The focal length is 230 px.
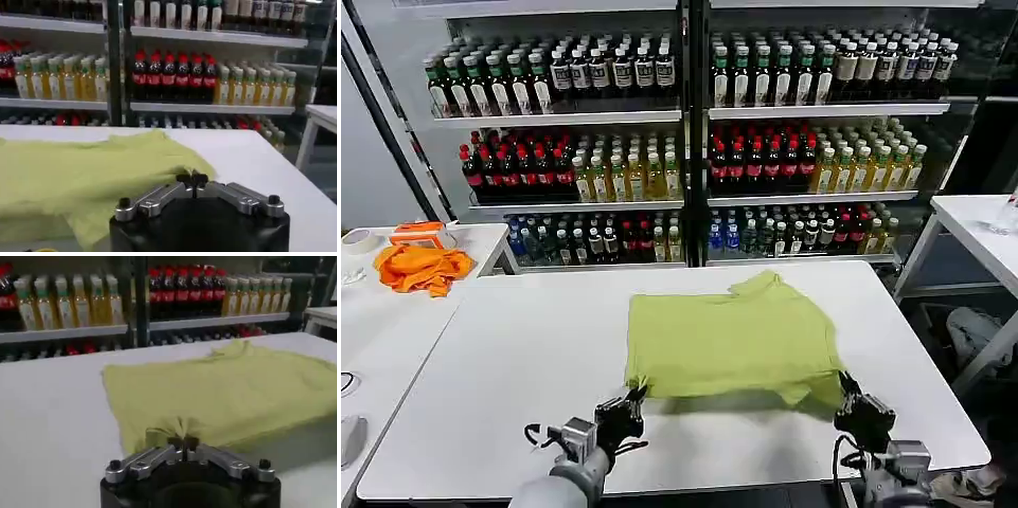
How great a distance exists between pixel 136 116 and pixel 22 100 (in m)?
0.545

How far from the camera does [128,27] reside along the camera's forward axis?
3.455ft

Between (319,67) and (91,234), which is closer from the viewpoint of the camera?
(91,234)

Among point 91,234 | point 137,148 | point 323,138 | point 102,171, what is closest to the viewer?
point 91,234

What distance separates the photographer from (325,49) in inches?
39.91

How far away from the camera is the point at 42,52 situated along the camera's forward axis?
1329mm

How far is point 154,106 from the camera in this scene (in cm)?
116.2

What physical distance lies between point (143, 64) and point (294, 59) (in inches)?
33.25

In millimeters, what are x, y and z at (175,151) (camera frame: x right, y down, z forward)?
(18, 60, 529)

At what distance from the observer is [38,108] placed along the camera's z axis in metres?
1.376

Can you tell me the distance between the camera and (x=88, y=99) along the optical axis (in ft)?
3.872

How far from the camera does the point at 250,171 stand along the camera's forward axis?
47.4 cm

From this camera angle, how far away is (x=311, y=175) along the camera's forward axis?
1767 millimetres

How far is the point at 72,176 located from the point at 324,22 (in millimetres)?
1224

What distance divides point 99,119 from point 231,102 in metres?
0.764

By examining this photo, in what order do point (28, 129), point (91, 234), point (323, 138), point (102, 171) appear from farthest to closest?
point (323, 138), point (28, 129), point (102, 171), point (91, 234)

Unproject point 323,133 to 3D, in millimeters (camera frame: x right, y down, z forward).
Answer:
(1618, 81, 2233)

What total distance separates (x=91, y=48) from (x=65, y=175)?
1144 mm

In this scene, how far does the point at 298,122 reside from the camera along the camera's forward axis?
47.24 inches

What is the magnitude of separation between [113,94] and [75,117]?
33.4 cm

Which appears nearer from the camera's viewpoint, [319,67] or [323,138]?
[319,67]

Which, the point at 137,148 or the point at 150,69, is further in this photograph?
the point at 150,69

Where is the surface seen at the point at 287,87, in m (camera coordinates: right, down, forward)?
(0.638, -0.205, 1.173)
